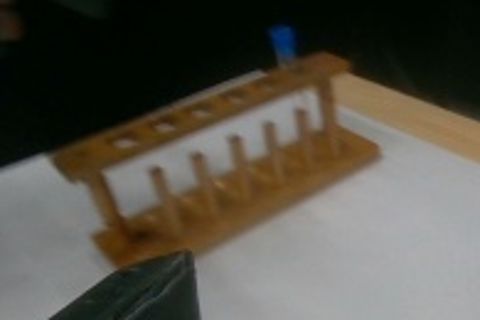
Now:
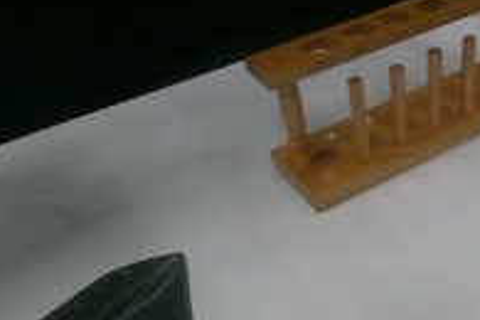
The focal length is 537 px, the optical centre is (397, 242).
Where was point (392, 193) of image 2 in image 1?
[207, 266]
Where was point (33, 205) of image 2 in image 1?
out of view
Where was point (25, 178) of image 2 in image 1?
out of view
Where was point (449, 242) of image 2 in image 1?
[253, 308]
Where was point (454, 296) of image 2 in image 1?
out of view
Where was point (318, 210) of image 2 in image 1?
hidden
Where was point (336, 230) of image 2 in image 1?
hidden
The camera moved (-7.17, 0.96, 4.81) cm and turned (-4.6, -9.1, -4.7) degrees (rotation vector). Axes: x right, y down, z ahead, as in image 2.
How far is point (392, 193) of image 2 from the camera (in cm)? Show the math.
Same point in image 1: (207, 266)
Lens distortion: small
Corrected for the turn = (207, 266) rotated by (4.6, 9.1, 4.7) degrees = (299, 211)
Disparity in x = 299 - 392 = -93 px
Pixels from centre = 299 - 397 = -98 px
Depth = (focal length × move right - pixels from centre × move ahead) / disparity = (537 × (-7.17) - (-98) × 4.81) / (-93) = (-3850.29 - (-471.38)) / (-93) = -3378.91 / (-93) = 36.3 cm
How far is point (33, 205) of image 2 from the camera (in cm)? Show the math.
Same point in image 1: out of view, so can't triangulate
Depth by eye ≈ 37.6 cm
